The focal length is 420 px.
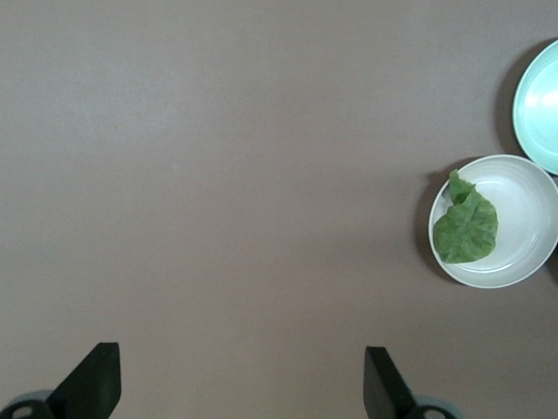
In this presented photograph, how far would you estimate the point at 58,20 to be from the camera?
55.2cm

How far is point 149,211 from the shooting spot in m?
0.60

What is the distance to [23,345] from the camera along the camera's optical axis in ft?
2.08

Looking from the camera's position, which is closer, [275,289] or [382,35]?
[382,35]

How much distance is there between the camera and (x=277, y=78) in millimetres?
579

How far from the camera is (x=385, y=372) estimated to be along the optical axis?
128 mm

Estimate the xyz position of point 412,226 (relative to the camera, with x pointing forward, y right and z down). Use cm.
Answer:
(62.6, 20.0, 2.6)

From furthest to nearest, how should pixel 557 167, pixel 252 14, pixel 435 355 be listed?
1. pixel 435 355
2. pixel 557 167
3. pixel 252 14

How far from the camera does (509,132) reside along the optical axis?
1.989ft

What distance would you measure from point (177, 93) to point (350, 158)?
26.2 cm

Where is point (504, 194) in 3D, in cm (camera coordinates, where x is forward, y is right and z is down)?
(61.4, 33.2, -2.2)

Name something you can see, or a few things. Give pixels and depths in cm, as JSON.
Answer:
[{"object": "lettuce", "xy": [464, 225], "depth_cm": 60.6}]

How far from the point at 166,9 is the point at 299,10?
18.0cm

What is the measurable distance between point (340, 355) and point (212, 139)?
387mm

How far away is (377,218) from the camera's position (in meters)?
0.62

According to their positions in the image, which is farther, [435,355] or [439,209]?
[435,355]

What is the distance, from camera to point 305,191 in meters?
0.61

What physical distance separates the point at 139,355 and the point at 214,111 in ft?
1.29
